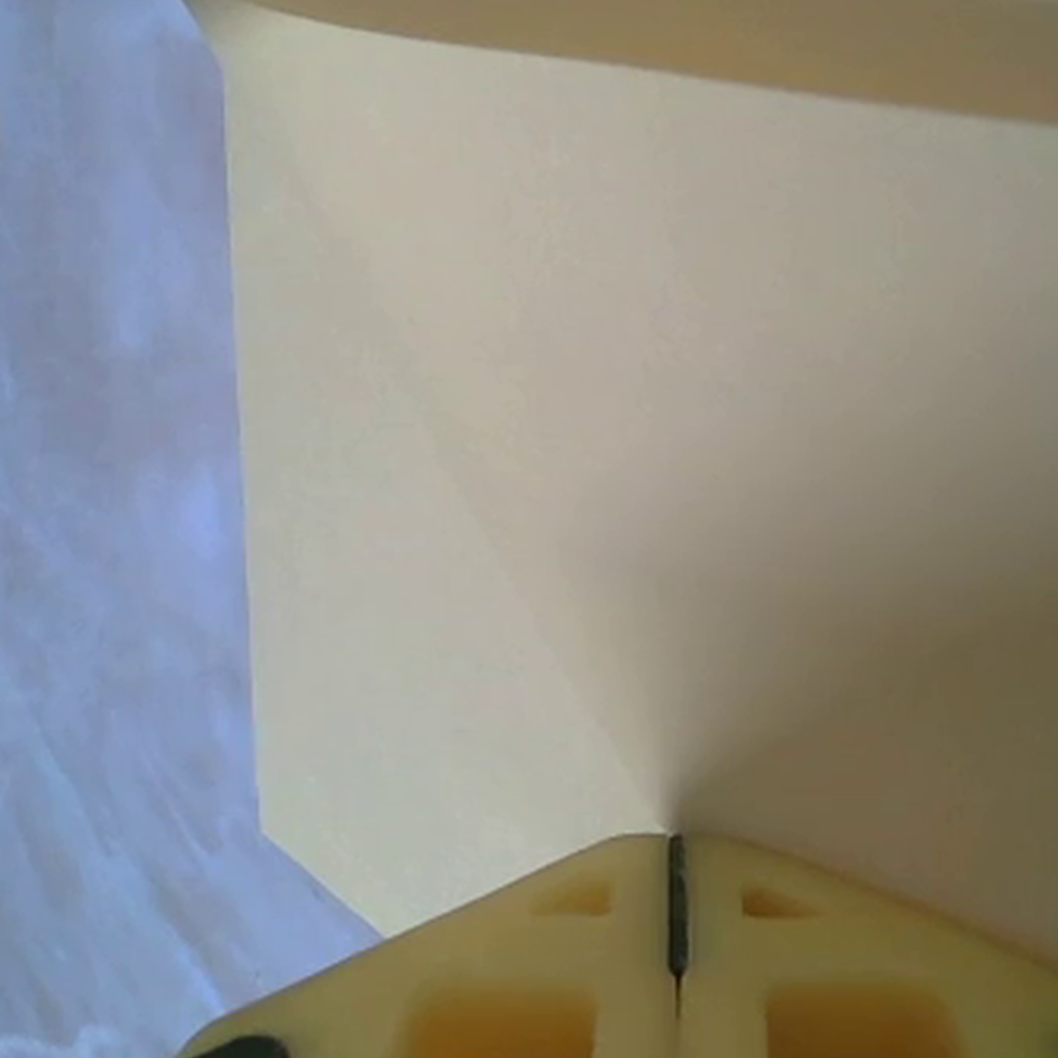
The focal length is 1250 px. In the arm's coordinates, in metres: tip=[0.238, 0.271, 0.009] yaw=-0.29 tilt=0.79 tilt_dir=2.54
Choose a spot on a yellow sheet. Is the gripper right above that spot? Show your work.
Yellow sheet: at (753, 58)
Where the gripper would land: (698, 896)
Gap right in the picture ≈ 0.007 m
Gap up in the picture ≈ 0.061 m
Picture right, in the arm's axes = (cos(yaw), sin(yaw)) = (cos(-0.29), sin(-0.29)) = (0.958, -0.286)
Picture up, in the arm's axes = (-sin(yaw), cos(yaw)) = (0.286, 0.958)
Move = gap right · picture right + gap up · picture up = 0.007 · (0.958, -0.286) + 0.061 · (0.286, 0.958) = (0.024, 0.056) m
New position = tip + move = (0.238, 0.271) + (0.024, 0.056) = (0.262, 0.327) m
Distance to move = √(0.024² + 0.056²) = 0.061 m
Lined up (within 0.02 m)? 0.061 ≥ 0.02, so no
